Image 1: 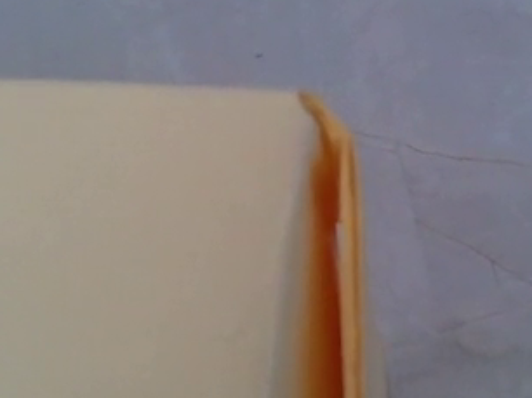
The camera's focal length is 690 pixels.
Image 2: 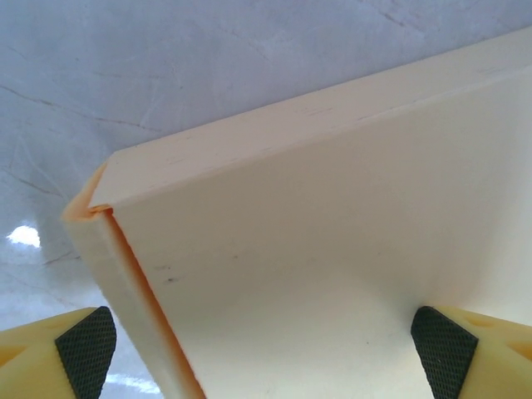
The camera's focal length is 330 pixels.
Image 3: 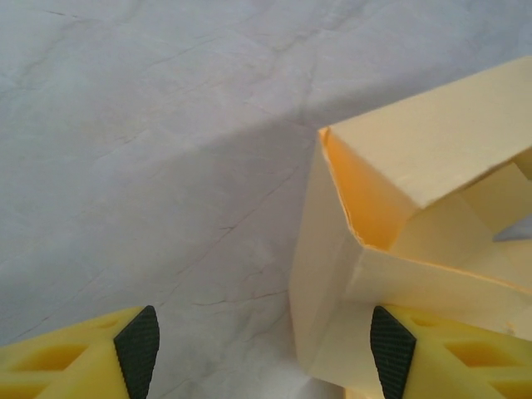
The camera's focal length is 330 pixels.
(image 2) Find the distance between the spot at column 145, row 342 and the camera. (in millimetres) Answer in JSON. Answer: {"value_mm": 74}
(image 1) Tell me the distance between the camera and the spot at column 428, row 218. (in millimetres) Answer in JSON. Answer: {"value_mm": 140}
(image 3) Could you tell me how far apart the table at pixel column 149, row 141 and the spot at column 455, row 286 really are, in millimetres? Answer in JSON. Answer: {"value_mm": 171}
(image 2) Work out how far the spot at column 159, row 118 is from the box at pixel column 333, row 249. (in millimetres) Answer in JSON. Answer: {"value_mm": 59}
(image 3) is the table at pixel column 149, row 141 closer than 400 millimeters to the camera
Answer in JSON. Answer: {"value": true}
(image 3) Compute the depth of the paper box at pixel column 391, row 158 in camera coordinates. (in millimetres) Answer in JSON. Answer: {"value_mm": 95}
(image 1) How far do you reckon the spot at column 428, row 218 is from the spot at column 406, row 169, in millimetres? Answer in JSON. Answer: {"value_mm": 12}
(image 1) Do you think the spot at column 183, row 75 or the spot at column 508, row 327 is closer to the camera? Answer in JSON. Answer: {"value": "spot at column 508, row 327"}
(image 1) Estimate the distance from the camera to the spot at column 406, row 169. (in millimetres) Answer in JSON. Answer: {"value_mm": 144}
